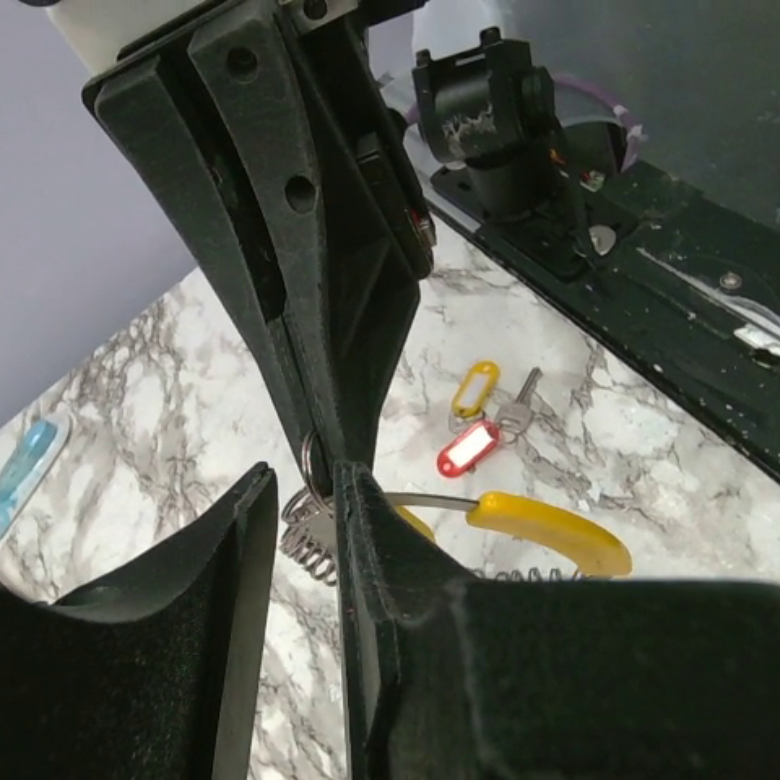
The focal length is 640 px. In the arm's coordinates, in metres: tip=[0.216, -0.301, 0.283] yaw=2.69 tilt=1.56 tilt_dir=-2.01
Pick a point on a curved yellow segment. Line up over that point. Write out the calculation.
Curved yellow segment: pixel (569, 535)
Where the gripper would land: (562, 712)
Gap right in the picture ≈ 0.047 m
Gap up in the picture ≈ 0.003 m
Picture right, in the arm's axes = (cos(yaw), sin(yaw)) = (cos(2.69), sin(2.69)) = (-0.900, 0.436)
Picture up, in the arm's axes = (-sin(yaw), cos(yaw)) = (-0.436, -0.900)
Move = gap right × picture right + gap up × picture up = 0.047 × (-0.900, 0.436) + 0.003 × (-0.436, -0.900) = (-0.044, 0.018) m
Goal = tip + move = (0.216, -0.301) + (-0.044, 0.018) = (0.172, -0.283) m
Length of the move = √((-0.044)² + 0.018²) = 0.048 m
Lined up before the move (within 0.02 m)? 0.048 ≥ 0.02, so no
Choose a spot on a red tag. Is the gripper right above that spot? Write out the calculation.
Red tag: pixel (480, 439)
Where the gripper would land: (562, 712)
Gap right in the picture ≈ -0.013 m
Gap up in the picture ≈ 0.168 m
Picture right, in the arm's axes = (cos(yaw), sin(yaw)) = (cos(2.69), sin(2.69)) = (-0.900, 0.436)
Picture up, in the arm's axes = (-sin(yaw), cos(yaw)) = (-0.436, -0.900)
Move = gap right × picture right + gap up × picture up = -0.013 × (-0.900, 0.436) + 0.168 × (-0.436, -0.900) = (-0.062, -0.157) m
Goal = tip + move = (0.216, -0.301) + (-0.062, -0.157) = (0.154, -0.458) m
Length of the move = √((-0.062)² + (-0.157)²) = 0.169 m
Lined up (within 0.02 m)? 0.169 ≥ 0.02, so no
